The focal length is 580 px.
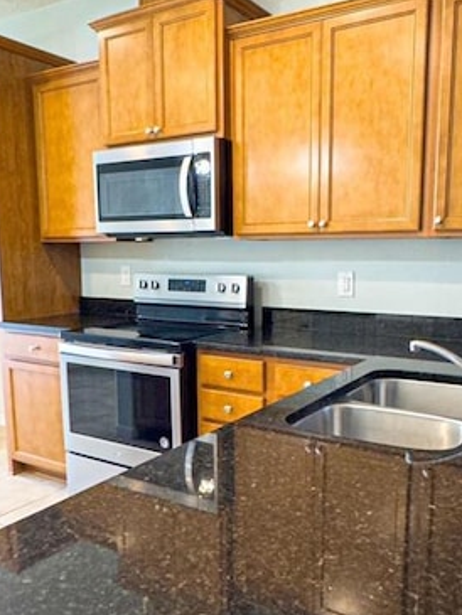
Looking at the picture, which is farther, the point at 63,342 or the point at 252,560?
the point at 63,342

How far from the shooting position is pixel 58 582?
25.9 inches

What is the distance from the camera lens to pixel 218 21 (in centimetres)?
259

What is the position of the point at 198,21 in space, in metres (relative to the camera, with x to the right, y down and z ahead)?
(-0.14, -1.25, 2.64)

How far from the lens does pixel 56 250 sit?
3634 millimetres

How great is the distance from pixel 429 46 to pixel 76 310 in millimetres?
2547

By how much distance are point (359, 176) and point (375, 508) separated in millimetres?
1764

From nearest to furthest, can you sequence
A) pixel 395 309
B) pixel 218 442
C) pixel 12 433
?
pixel 218 442, pixel 395 309, pixel 12 433

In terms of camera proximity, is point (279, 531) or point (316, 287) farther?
point (316, 287)

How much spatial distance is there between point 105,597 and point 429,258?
2.20 m

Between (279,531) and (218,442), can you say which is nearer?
(279,531)

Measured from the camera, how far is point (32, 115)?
3.44 meters

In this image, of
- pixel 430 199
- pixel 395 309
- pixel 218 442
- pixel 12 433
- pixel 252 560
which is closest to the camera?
pixel 252 560

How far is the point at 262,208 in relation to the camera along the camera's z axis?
261 centimetres

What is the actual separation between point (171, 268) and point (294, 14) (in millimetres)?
1448

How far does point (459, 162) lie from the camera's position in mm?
2131

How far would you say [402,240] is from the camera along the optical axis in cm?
256

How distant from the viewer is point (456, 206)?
2.16m

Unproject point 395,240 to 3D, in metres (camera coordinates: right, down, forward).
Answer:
(0.74, -0.29, 2.59)

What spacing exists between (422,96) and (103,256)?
2.15m

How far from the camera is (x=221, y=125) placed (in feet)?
8.64

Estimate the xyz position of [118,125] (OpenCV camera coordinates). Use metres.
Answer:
(-0.54, -0.88, 2.93)

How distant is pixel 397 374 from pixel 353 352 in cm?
55
